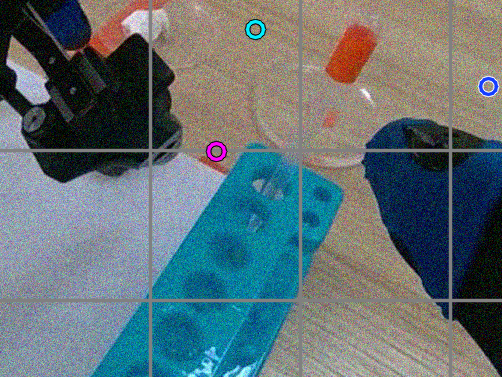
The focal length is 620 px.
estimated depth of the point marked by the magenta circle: 15.5 inches
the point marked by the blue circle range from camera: 20.0 inches
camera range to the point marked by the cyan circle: 18.9 inches
